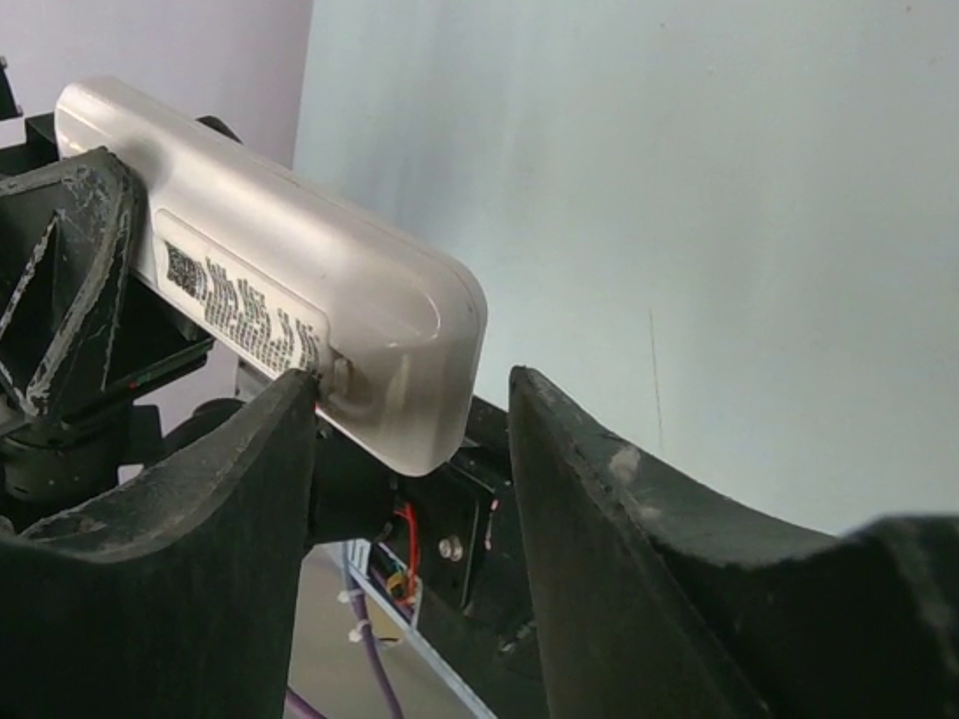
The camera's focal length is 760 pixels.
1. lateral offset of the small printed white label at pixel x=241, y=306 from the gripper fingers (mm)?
left 35 mm
